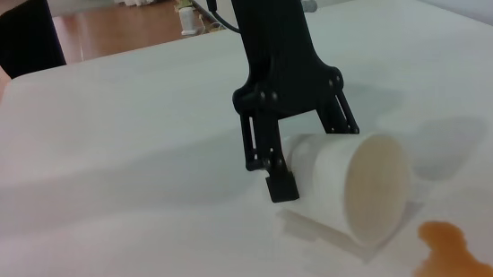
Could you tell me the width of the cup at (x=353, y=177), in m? 0.070 m
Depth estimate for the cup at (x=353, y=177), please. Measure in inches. 12.3 in
